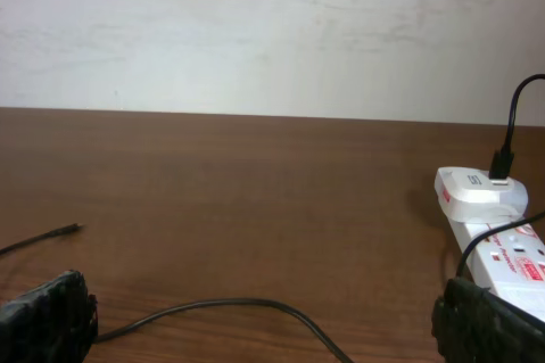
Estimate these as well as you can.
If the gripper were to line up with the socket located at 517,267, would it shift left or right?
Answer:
right
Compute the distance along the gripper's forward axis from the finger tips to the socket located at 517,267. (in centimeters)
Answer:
15.8
